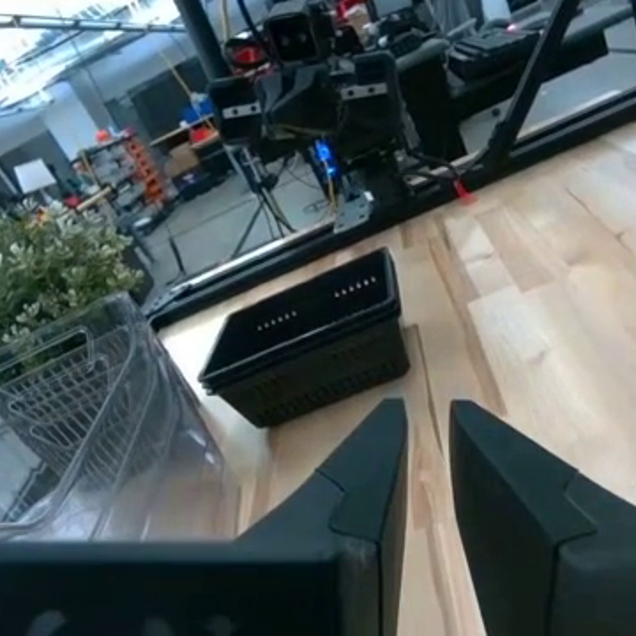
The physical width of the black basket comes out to 155 millimeters.
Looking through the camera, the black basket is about 405 millimeters away.
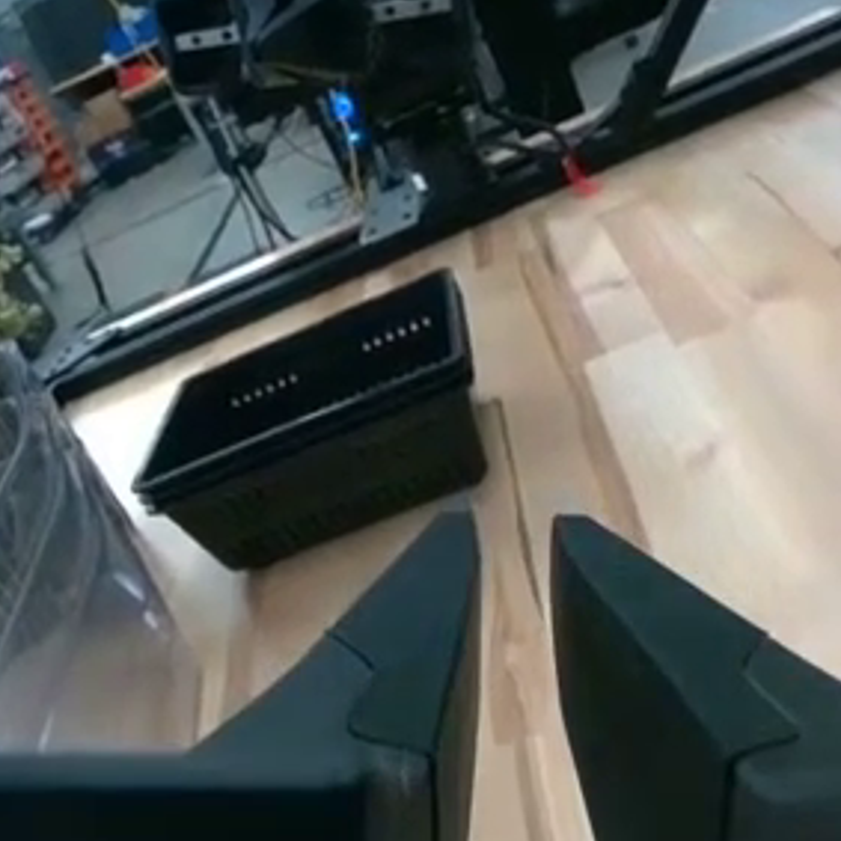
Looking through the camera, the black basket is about 409 millimeters away.
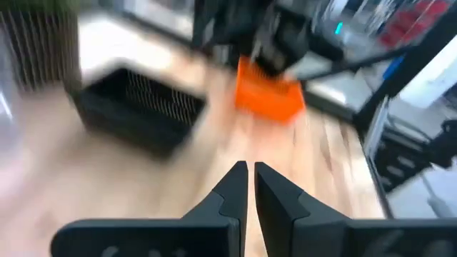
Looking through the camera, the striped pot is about 284 millimeters away.
